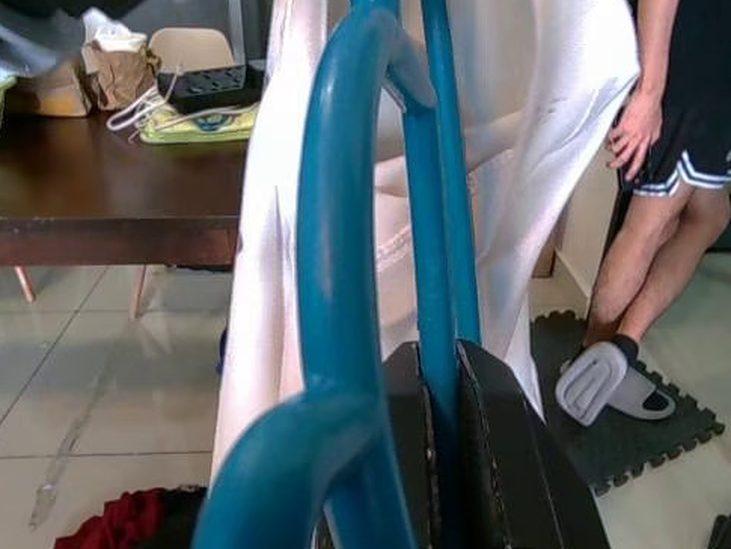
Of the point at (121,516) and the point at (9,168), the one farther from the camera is the point at (121,516).
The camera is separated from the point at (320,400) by 6 cm.
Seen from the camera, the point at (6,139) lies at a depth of 97 cm.
